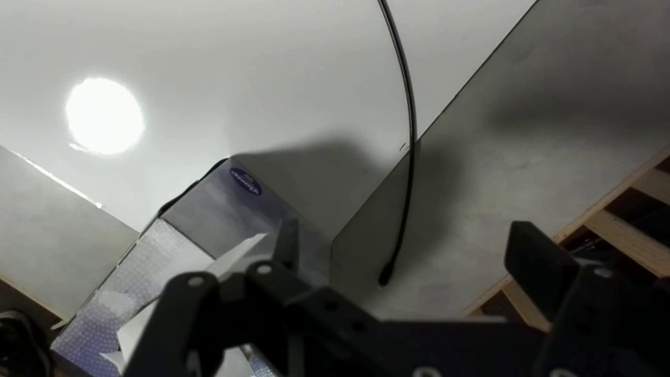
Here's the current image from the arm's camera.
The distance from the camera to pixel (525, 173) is 0.32m.
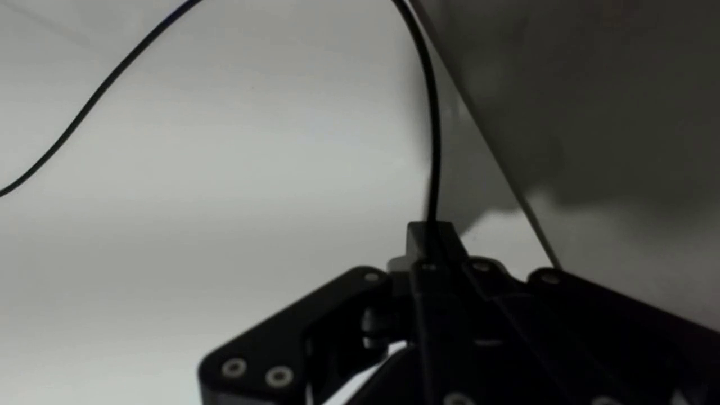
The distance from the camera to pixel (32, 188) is 0.29m.
